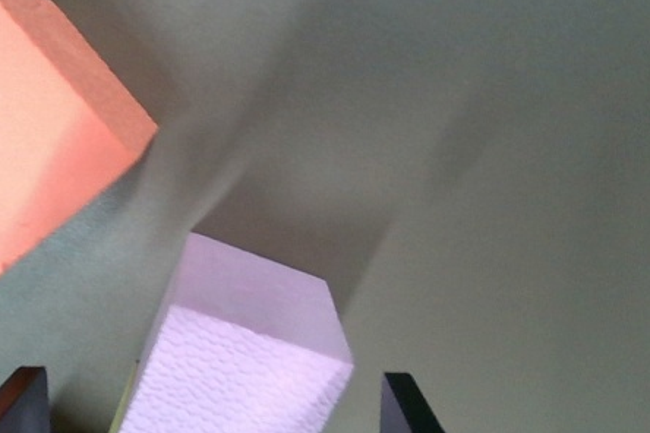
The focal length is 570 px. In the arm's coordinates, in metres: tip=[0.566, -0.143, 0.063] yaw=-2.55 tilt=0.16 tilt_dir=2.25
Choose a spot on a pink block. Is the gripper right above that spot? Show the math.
Pink block: at (248, 363)
Going straight down, the gripper lands at: (216, 386)
Error right in the image ≈ 0.010 m
Error up in the image ≈ 0.008 m
Image right, in the arm's axes = (cos(yaw), sin(yaw)) = (cos(-2.55), sin(-2.55)) = (-0.830, -0.558)
Image up, in the arm's axes = (-sin(yaw), cos(yaw)) = (0.558, -0.830)
Move = error right × image right + error up × image up = 0.010 × (-0.830, -0.558) + 0.008 × (0.558, -0.830) = (-0.004, -0.012) m
Goal = tip + move = (0.566, -0.143) + (-0.004, -0.012) = (0.562, -0.155) m
Length of the move = √((-0.004)² + (-0.012)²) = 0.013 m
Lined up (within 0.02 m)? 0.013 < 0.02, so yes
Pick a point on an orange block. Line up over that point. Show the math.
Orange block: at (3, 123)
Going straight down, the gripper lands at: (216, 386)
Error right in the image ≈ -0.055 m
Error up in the image ≈ 0.081 m
Image right, in the arm's axes = (cos(yaw), sin(yaw)) = (cos(-2.55), sin(-2.55)) = (-0.830, -0.558)
Image up, in the arm's axes = (-sin(yaw), cos(yaw)) = (0.558, -0.830)
Move = error right × image right + error up × image up = -0.055 × (-0.830, -0.558) + 0.081 × (0.558, -0.830) = (0.091, -0.037) m
Goal = tip + move = (0.566, -0.143) + (0.091, -0.037) = (0.657, -0.180) m
Length of the move = √(0.091² + (-0.037)²) = 0.098 m
Lined up already (within 0.02 m)? 0.098 ≥ 0.02, so no
